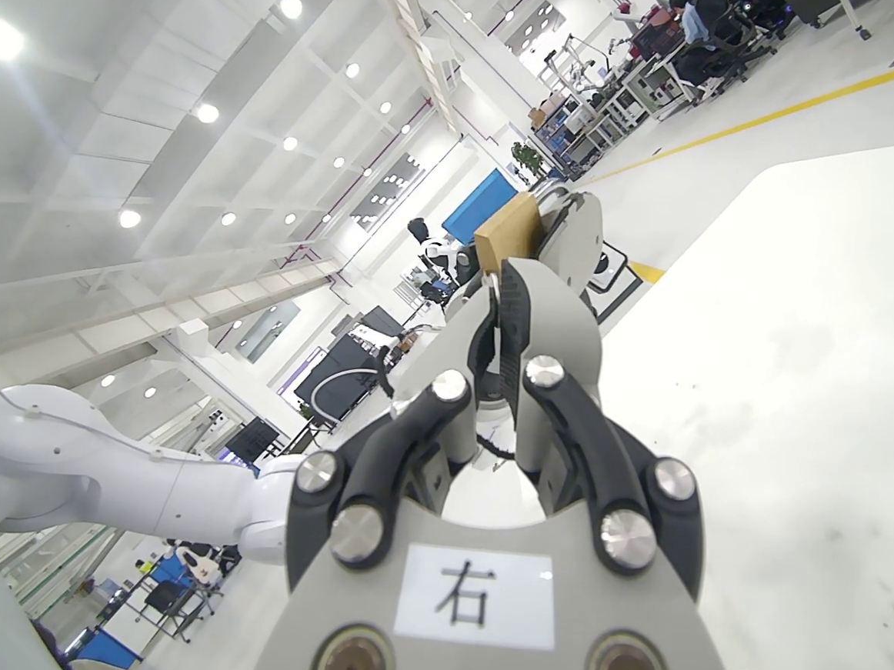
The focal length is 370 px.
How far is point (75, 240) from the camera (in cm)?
312.3
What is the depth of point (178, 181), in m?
3.626
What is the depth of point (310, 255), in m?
6.169
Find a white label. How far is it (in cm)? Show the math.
Pixel: (459, 595)
Edges: (400, 590), (553, 604)
Size in pixels = √((553 - 400)² + (604 - 590)²) = 154 px
Real size ≈ 2.2 cm
Distance = focal length · real size / size in pixels = 370 · 2.2 / 154 = 5.3 cm
